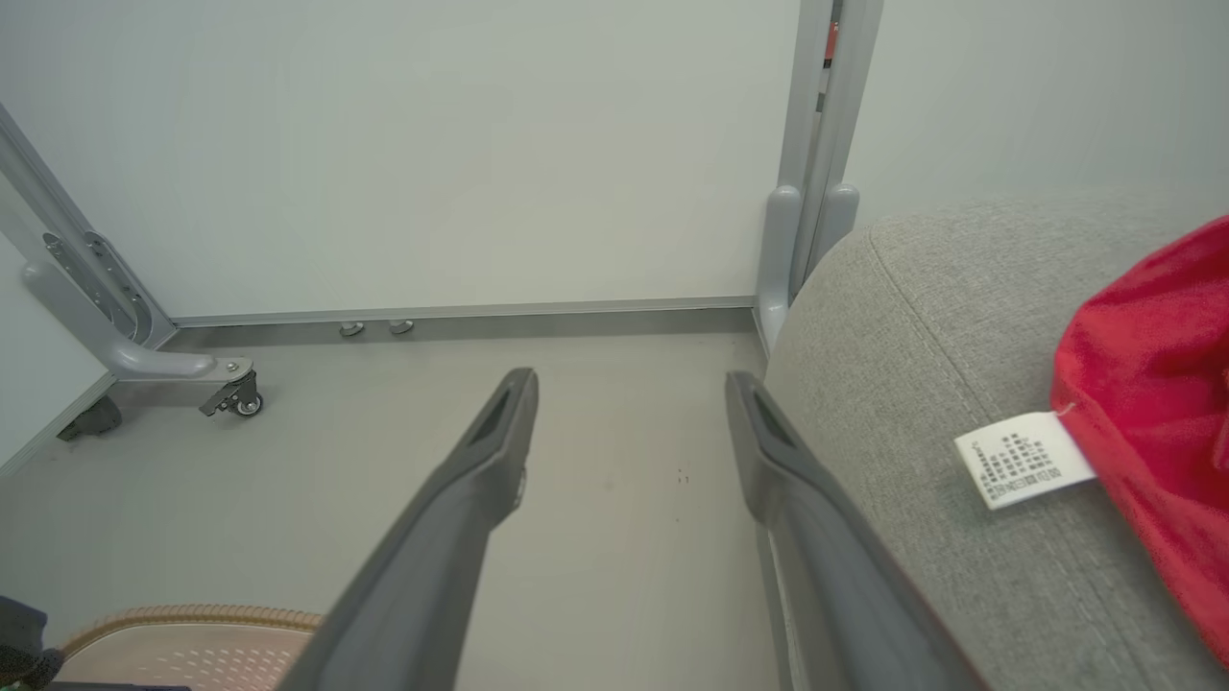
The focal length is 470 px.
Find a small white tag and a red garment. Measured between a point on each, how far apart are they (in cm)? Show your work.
Small white tag: at (1022, 454), depth ≈ 13.8 cm
Red garment: at (1141, 361), depth ≈ 13.4 cm
Offset across the image ≈ 4.6 cm
Depth offset = 13.8 - 13.4 = 0.4 cm
Straight-line distance = sqrt(offset across the image^2 + depth offset^2) = sqrt(4.6^2 + 0.4^2) = 4.6 cm
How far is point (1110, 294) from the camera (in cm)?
14.0
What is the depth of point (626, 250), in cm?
60.2
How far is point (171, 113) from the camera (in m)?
0.51
